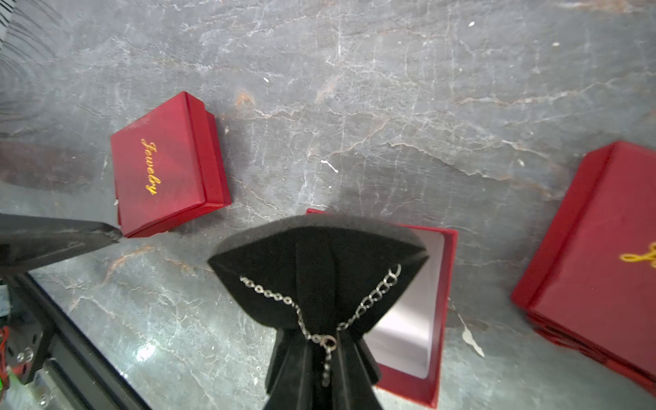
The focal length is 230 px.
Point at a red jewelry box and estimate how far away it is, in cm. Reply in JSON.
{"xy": [169, 174], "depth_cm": 17.1}
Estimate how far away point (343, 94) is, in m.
0.170
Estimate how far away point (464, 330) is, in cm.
13.5
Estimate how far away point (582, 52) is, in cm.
12.7
